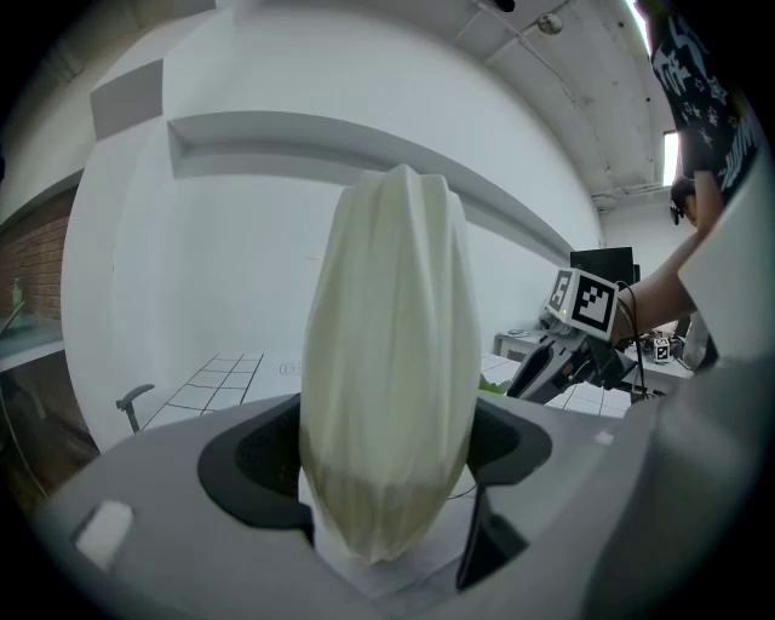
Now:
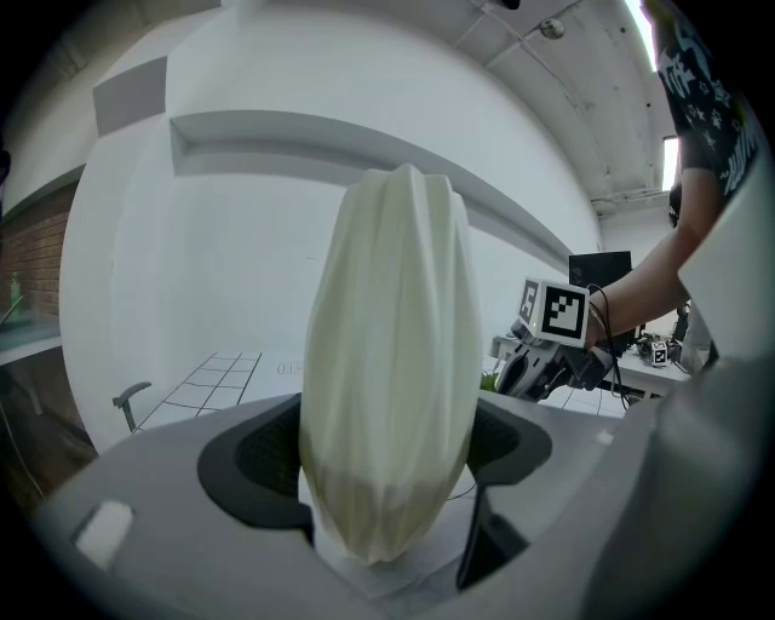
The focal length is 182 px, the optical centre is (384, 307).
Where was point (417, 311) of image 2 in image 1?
[414, 313]
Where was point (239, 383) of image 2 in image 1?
[241, 384]
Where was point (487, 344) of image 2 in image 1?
[487, 342]
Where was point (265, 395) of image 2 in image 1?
[267, 395]
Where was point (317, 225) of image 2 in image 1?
[317, 225]
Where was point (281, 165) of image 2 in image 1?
[280, 165]
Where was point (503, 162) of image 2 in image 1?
[502, 159]
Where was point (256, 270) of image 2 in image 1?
[256, 271]
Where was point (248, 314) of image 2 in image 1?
[250, 315]
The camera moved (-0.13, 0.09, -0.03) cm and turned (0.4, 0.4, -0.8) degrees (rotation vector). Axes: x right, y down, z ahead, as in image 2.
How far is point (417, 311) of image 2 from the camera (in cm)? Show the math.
Match in image 1: (414, 313)
Lens distortion: small
With the camera's turn undone = (414, 313) rotated by (-0.4, -0.4, 0.8) degrees = (413, 315)
Shift in x = 413 - 417 = -4 px, too small to triangulate
Depth ≈ 6.8 cm
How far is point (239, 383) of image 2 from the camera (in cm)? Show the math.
Match in image 1: (241, 384)
Lens distortion: too large to triangulate
Depth ≈ 26.4 cm
